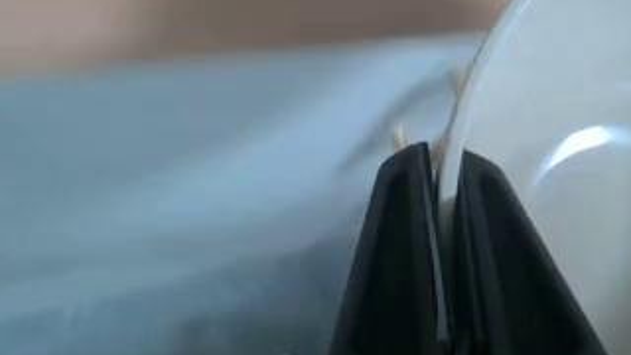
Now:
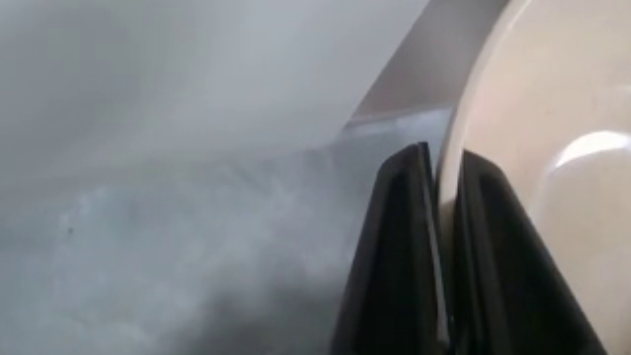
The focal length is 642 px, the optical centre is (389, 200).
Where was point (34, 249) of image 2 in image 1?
[40, 338]
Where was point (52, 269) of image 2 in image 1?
out of view
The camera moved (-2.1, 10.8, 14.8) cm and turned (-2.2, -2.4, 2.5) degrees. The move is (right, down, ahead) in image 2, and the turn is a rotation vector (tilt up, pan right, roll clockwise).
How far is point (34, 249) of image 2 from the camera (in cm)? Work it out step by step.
Same point in image 1: (40, 338)
Lens distortion: small
Without the rotation = (40, 338) rotated by (2.2, 2.4, -2.5) degrees = (82, 324)
Parallax in y = 324 - 249 = 75 px
Pixels from centre = 324 - 200 = 124 px
Depth = (focal length · move down - pixels from centre · move ahead) / parallax = (642 · 10.8 - 124 · 14.8) / 75 = (6933.6 - 1835.2) / 75 = 5098.4 / 75 = 68.0 cm
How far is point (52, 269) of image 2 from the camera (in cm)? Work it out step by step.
Same point in image 1: out of view, so can't triangulate
Depth by eye ≈ 67.4 cm
